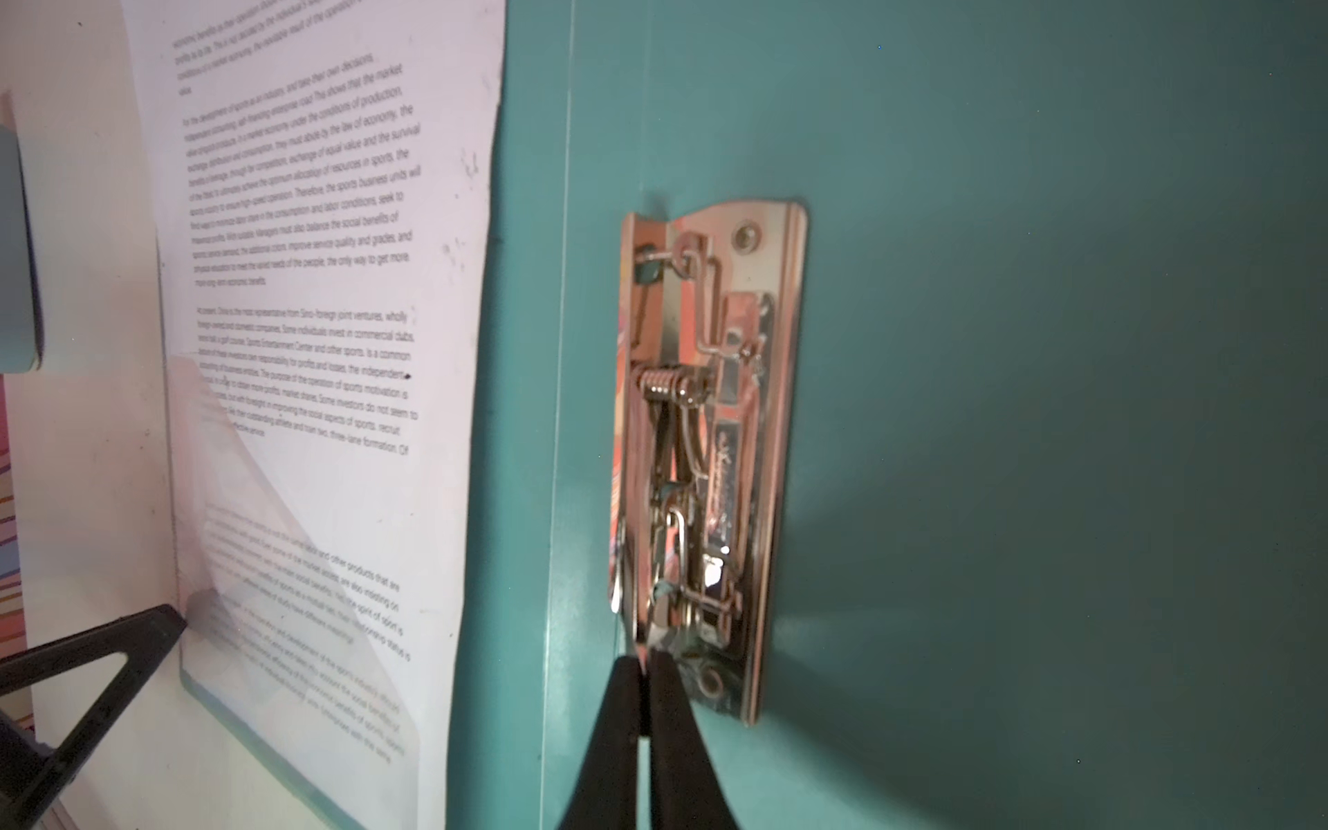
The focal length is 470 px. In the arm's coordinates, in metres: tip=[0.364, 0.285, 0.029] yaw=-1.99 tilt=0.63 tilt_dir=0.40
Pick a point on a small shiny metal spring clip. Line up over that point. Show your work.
Small shiny metal spring clip: at (710, 444)
Going straight down, the gripper lands at: (665, 642)
Offset right in the image ~ 0.015 m
Offset up in the image ~ 0.046 m
Image right, in the arm's axes = (cos(yaw), sin(yaw)) = (cos(-1.99), sin(-1.99)) = (-0.407, -0.913)
Image up, in the arm's axes = (-sin(yaw), cos(yaw)) = (0.913, -0.407)
Move = offset right * image right + offset up * image up = 0.015 * (-0.407, -0.913) + 0.046 * (0.913, -0.407) = (0.036, -0.032) m
Target = tip + move = (0.364, 0.285) + (0.036, -0.032) = (0.400, 0.253) m
Distance to move = sqrt(0.036**2 + (-0.032)**2) = 0.048 m
Lined up to begin with (within 0.02 m)? 0.048 >= 0.02, so no
